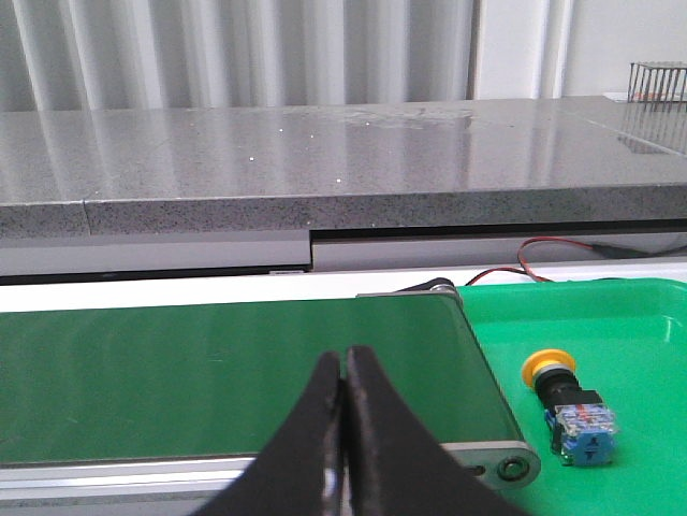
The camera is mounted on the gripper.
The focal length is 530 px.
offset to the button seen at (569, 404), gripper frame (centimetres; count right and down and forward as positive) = +14.3, +14.4, +18.8
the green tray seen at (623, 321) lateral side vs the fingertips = right
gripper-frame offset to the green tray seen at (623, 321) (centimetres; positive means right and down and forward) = +24.8, +16.0, +32.6
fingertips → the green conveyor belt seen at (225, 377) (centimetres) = 21.9
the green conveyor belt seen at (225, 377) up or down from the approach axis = down
